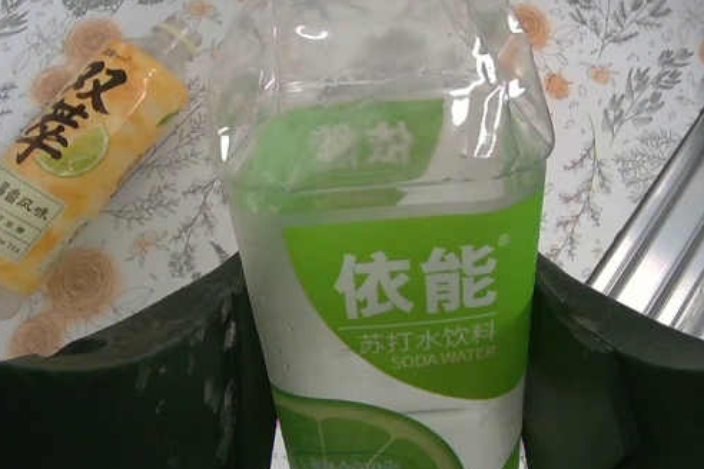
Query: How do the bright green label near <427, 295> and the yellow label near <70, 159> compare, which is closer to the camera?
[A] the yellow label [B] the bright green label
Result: B
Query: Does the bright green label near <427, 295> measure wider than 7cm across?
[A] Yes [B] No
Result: B
